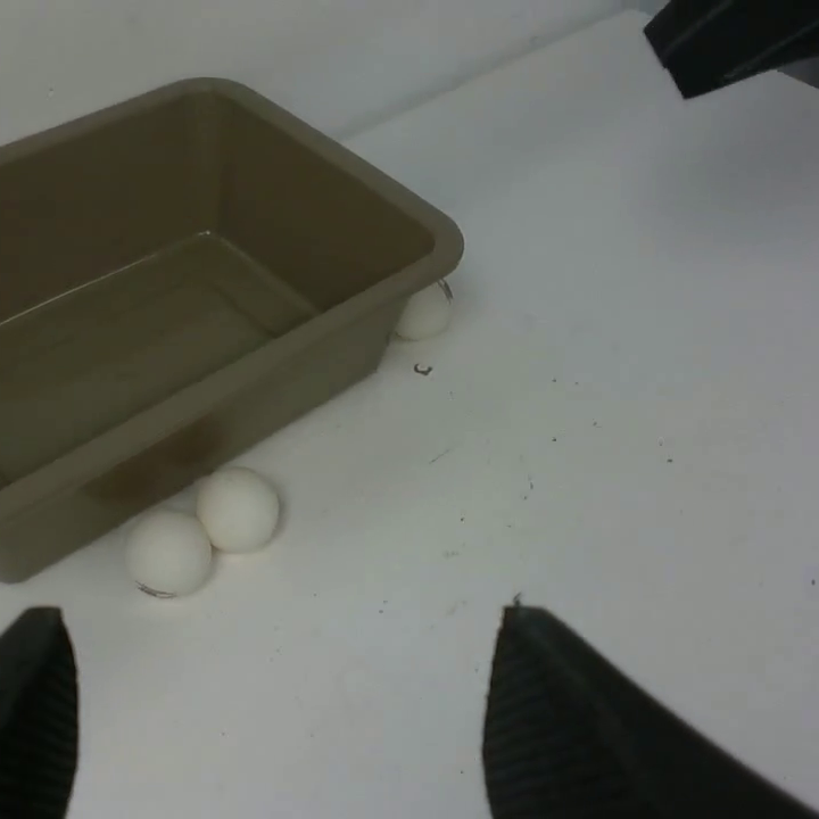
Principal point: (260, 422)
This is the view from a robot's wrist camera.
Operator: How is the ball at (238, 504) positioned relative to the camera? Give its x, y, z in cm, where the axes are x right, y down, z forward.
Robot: -1.0, 3.8, 47.8
